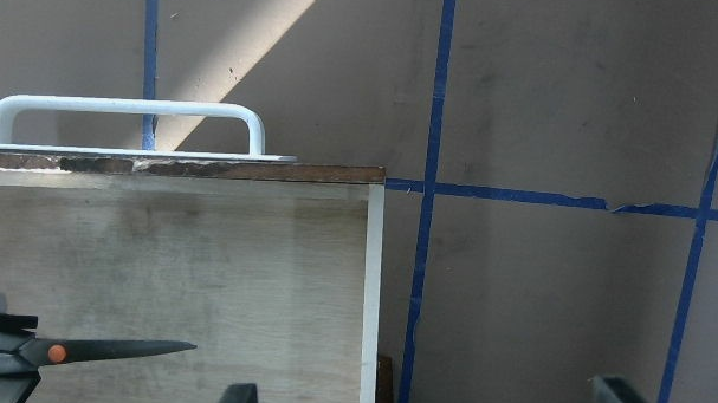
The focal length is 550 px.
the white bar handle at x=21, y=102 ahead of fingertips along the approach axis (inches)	6.9
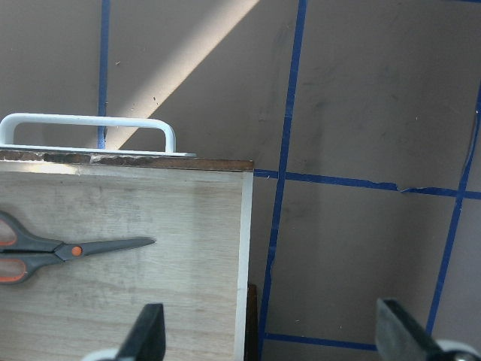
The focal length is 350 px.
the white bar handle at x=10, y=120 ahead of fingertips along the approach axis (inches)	6.7
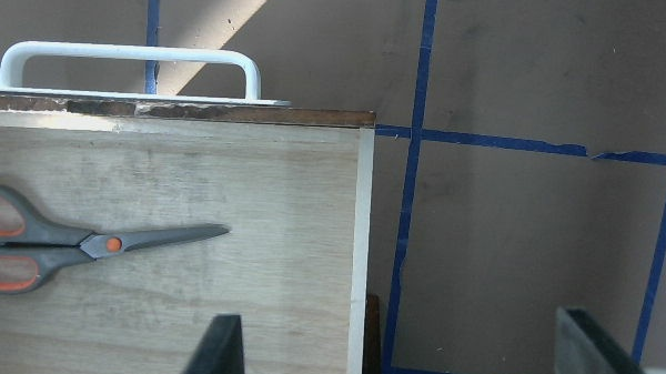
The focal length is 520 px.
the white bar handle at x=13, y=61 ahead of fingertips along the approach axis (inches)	6.8
